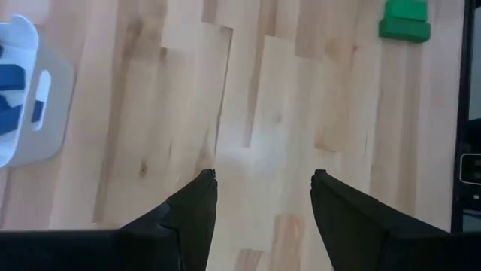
Tell which is farther away: the dark blue block seen at [12, 71] or the green block seen at [403, 29]. Answer in JSON.
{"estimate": "green block"}

Does the green block seen at [403, 29] measure less than 10 mm from side to side? Answer in JSON.
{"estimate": false}

Report the longest visible dimension of the green block seen at [403, 29]. Answer in millimetres. Answer in JSON.
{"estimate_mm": 78}

